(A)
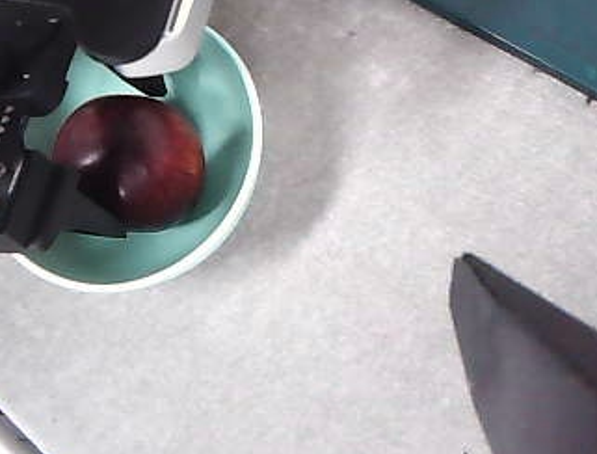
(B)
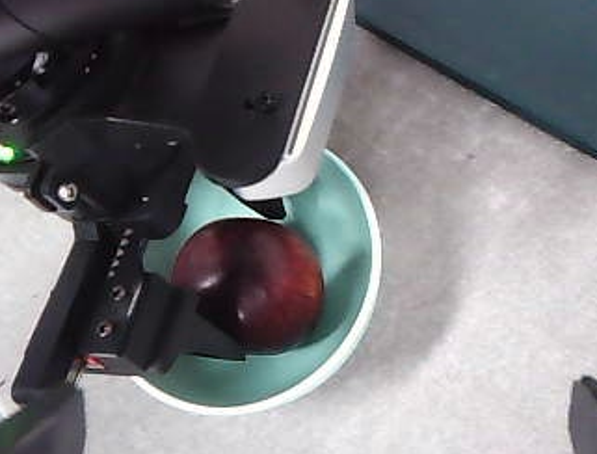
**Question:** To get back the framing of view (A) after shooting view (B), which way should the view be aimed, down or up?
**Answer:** Down.

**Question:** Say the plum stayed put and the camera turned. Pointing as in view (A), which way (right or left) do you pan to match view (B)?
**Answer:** Left.

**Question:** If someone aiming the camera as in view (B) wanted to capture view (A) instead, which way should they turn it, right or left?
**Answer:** Right.

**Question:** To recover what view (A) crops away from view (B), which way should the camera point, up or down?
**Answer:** Up.

